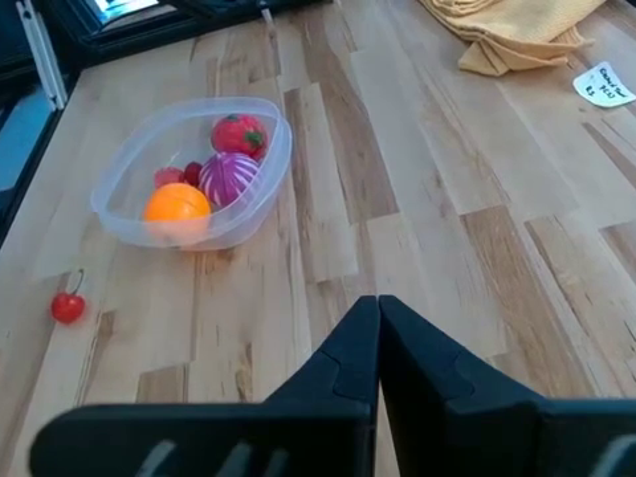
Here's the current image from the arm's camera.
> what is distance of the red strawberry at pixel (240, 135) to the camera
A rough figure will do.
397mm
> How far into the scene is the spiky magenta fruit at pixel (224, 178), counting from the camera? A rough figure will do.
373mm
> closer one? the spot at pixel (259, 49) / the spot at pixel (550, 338)
the spot at pixel (550, 338)
> For this image, is the camera closer to the spot at pixel (78, 367) or not, when compared with the spot at pixel (630, 316)?
no
> I'd like the distance from the camera to the spot at pixel (106, 278). A rough figure will do.
391mm
> The spiky magenta fruit at pixel (224, 178) from the red strawberry at pixel (240, 135), distance? A rough figure will do.
49mm
> If I'm looking through this camera, how far away is the spot at pixel (435, 47)? A rough figure will do.
492mm
